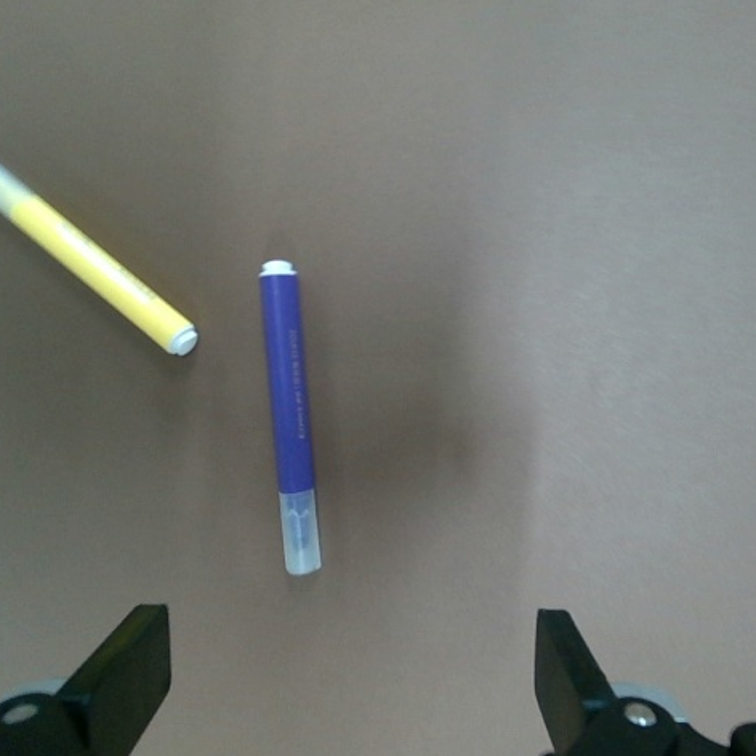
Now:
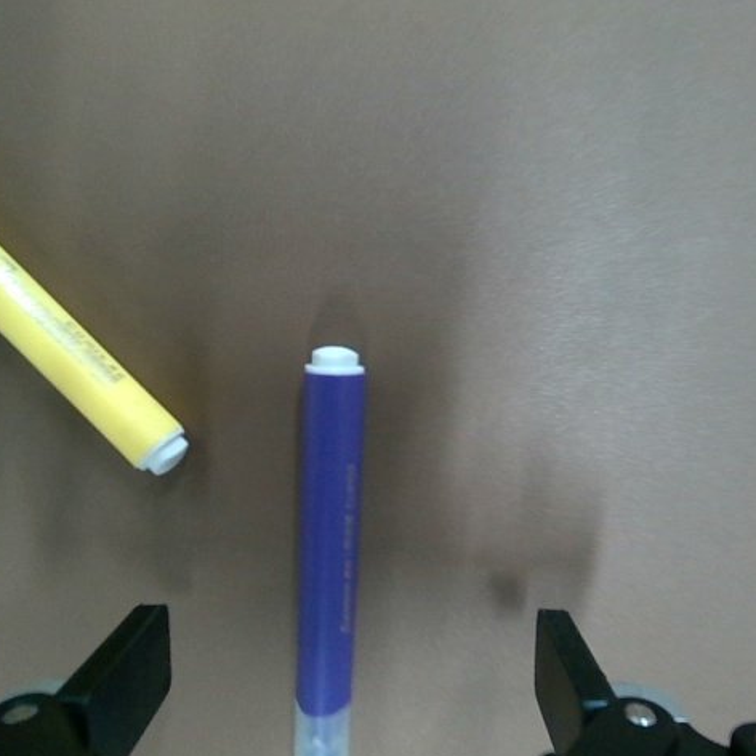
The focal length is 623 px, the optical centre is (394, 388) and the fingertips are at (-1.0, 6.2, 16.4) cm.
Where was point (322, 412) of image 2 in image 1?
[271, 298]
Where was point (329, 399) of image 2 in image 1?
[274, 289]
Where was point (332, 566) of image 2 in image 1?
[289, 396]
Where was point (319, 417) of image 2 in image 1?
[269, 301]
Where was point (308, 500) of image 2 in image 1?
[269, 356]
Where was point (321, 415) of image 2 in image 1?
[270, 300]
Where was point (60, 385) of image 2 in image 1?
[118, 307]
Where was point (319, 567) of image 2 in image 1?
[282, 398]
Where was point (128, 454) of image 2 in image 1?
[161, 344]
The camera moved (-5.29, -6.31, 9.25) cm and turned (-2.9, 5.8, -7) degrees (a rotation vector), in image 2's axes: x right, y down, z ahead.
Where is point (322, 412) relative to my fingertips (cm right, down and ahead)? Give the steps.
Same point in image 1: (271, 298)
Lens distortion: small
Without the rotation = (271, 298) rotated by (2.9, -5.8, 7) degrees = (217, 244)
Shift in y = 244 − 412 = -168 px
Pixels from centre = 244 − 388 = -144 px
Depth = (focal length × move down − pixels from centre × move ahead) / shift = (623 × (-6.31) − (-144) × 9.25) / (-168) = (-3931.13 − (-1332)) / (-168) = -2599.13 / (-168) = 15.5 cm
Right of the camera = (x − centre x) × depth / focal length = (322 − 394) × 15.5 / 623 = -1.8 cm
Down from the camera = (y − centre y) × depth / focal length = (412 − 388) × 15.5 / 623 = 0.6 cm
Offset = (right, down, depth) − fingertips = (-1.8, 0.6, 15.5) − (-1.0, 6.2, 16.4) = (-0.8, -5.6, -0.9) cm
Is that point where the fingertips would close? no
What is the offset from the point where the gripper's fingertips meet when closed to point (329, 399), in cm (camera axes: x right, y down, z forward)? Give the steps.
Same point in image 1: (274, 289)
Lens distortion: small
Without the rotation = (274, 289) rotated by (2.9, -5.8, 7) degrees = (221, 235)
Shift in y = 235 − 399 = -164 px
Pixels from centre = 235 − 388 = -153 px
Depth = (focal length × move down − pixels from centre × move ahead) / shift = (623 × (-6.31) − (-153) × 9.25) / (-164) = (-3931.13 − (-1415.25)) / (-164) = -2515.88 / (-164) = 15.3 cm
Right of the camera = (x − centre x) × depth / focal length = (329 − 394) × 15.3 / 623 = -1.6 cm
Down from the camera = (y − centre y) × depth / focal length = (399 − 388) × 15.3 / 623 = 0.3 cm
Offset = (right, down, depth) − fingertips = (-1.6, 0.3, 15.3) − (-1.0, 6.2, 16.4) = (-0.6, -5.9, -1.1) cm
Is that point where the fingertips would close? no
